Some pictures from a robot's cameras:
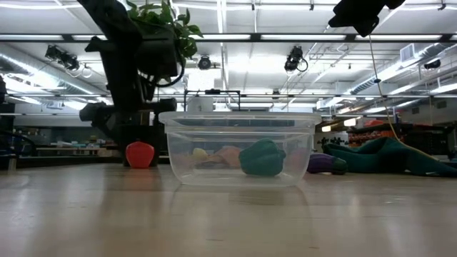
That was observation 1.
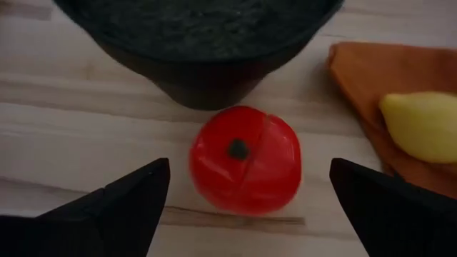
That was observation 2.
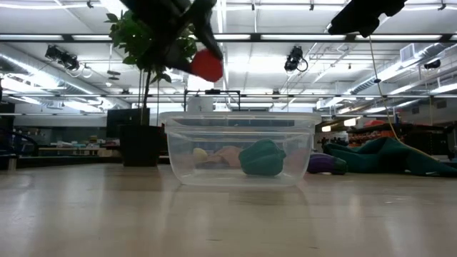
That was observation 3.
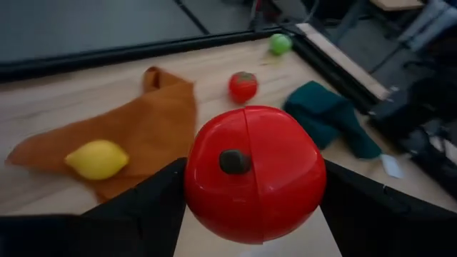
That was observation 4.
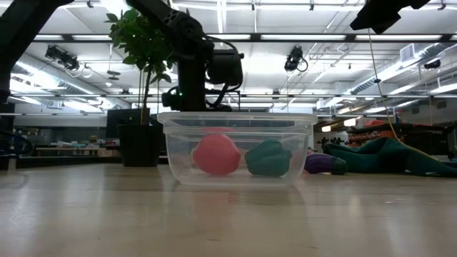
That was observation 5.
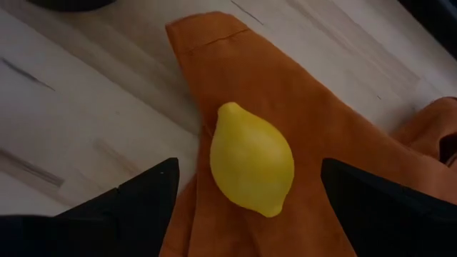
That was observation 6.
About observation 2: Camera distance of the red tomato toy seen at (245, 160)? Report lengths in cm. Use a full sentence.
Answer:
The distance between the lens and the red tomato toy seen at (245, 160) is 10.7 centimetres.
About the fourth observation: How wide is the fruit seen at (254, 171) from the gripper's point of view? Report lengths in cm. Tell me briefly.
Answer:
The fruit seen at (254, 171) has a width of 5.4 centimetres.
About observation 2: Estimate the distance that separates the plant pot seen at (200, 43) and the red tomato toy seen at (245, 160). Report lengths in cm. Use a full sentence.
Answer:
Measured point to point, the plant pot seen at (200, 43) and the red tomato toy seen at (245, 160) are 5.4 centimetres apart.
